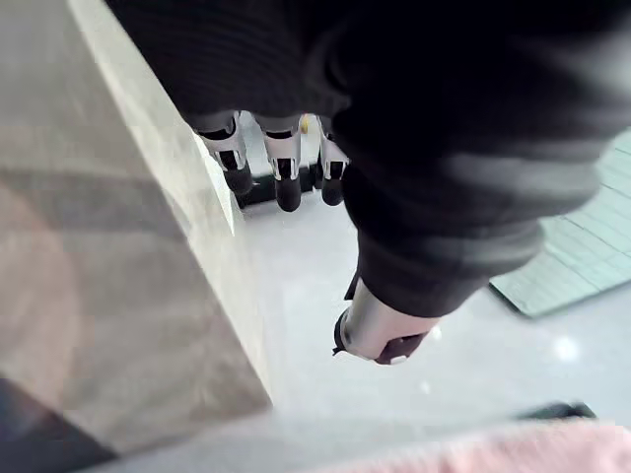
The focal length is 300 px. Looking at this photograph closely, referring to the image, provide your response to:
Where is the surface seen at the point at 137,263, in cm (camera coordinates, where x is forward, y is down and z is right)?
(21.7, 1.3, -13.4)

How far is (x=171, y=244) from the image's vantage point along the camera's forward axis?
8.46 inches

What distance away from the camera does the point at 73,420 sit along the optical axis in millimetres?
292

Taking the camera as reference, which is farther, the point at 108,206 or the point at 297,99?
the point at 108,206

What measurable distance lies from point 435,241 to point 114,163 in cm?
18.7

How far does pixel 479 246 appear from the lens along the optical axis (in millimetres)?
72

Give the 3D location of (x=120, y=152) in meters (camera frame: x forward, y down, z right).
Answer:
(0.172, -0.054, -0.117)

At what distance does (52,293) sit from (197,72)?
22.5 centimetres

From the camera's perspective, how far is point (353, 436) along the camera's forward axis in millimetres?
333

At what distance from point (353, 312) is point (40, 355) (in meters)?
0.270

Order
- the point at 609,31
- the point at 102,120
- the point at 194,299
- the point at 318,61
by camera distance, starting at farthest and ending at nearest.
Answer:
the point at 194,299, the point at 102,120, the point at 318,61, the point at 609,31

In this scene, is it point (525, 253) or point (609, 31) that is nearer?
point (609, 31)

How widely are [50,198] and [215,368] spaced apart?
0.207 m

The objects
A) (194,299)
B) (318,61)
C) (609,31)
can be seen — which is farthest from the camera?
(194,299)

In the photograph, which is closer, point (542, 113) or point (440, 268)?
point (542, 113)

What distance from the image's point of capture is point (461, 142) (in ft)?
0.178

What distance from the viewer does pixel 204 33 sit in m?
0.063

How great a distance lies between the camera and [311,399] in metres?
0.364

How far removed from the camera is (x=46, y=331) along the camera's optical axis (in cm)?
22.8

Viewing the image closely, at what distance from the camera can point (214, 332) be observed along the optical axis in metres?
0.279

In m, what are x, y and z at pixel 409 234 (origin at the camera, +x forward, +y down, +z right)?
(0.074, -0.003, 0.021)

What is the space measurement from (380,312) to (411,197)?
5.3 centimetres

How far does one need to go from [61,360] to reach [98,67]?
0.233 m
